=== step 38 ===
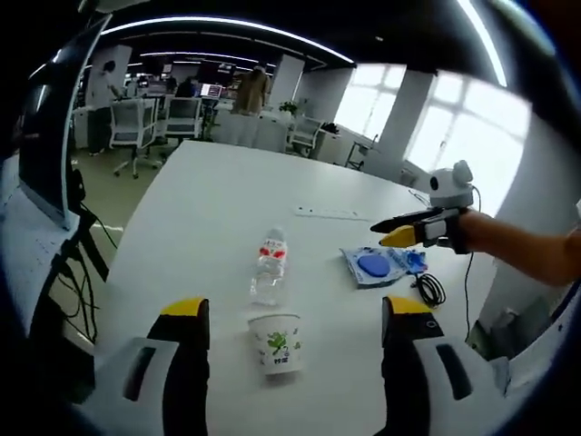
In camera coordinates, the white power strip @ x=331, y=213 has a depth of 639mm.
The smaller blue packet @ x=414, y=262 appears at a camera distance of 532mm.
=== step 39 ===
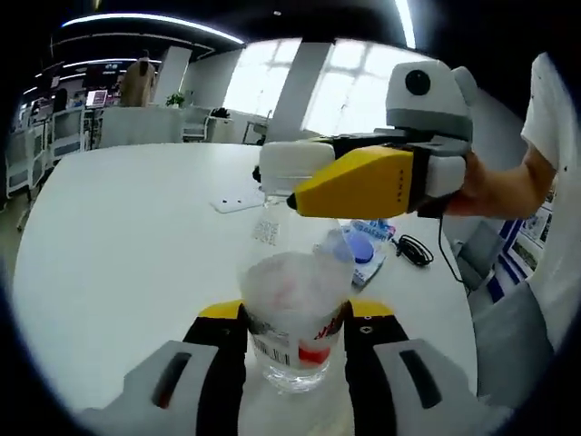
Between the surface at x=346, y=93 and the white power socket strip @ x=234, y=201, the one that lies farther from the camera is the surface at x=346, y=93.
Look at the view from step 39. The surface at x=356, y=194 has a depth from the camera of 62mm.
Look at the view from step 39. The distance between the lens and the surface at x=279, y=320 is 77mm.
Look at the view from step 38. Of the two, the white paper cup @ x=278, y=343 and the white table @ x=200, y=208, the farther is the white table.
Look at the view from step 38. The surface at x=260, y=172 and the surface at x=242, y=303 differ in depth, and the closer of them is the surface at x=242, y=303.
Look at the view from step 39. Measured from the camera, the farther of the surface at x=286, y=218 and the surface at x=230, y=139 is the surface at x=230, y=139.
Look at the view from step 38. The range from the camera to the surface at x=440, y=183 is 235mm.
